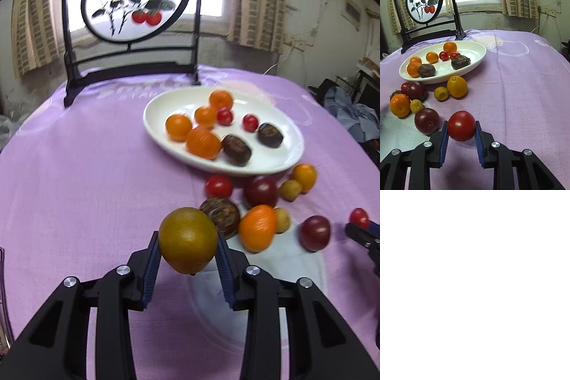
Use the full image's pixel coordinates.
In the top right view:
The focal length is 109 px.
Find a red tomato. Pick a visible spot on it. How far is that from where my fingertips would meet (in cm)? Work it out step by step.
Where the fingertips would meet: at (462, 126), depth ≈ 12.9 cm
Red tomato: at (461, 125), depth ≈ 10.0 cm
Ahead = object depth - fingertip depth = 10.0 - 12.9 = -2.9 cm
Right of the fingertips ≈ -0.1 cm
Down from the fingertips ≈ -0.9 cm
Total distance = sqrt(ahead^2 + right^2 + down^2) = sqrt((-2.9)^2 + (-0.1)^2 + (-0.9)^2) = 3.0 cm
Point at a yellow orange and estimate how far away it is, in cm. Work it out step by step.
Position in the image: (457, 86)
Edges: (457, 75), (457, 97)
Span in the image = 97 - 75 = 22 px
Actual span ≈ 3.8 cm
Depth = focal length * actual span / span in the image = 109 * 3.8 / 22 = 18.8 cm
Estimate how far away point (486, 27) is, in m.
0.923
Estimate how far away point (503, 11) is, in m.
0.677
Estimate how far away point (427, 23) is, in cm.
45.0
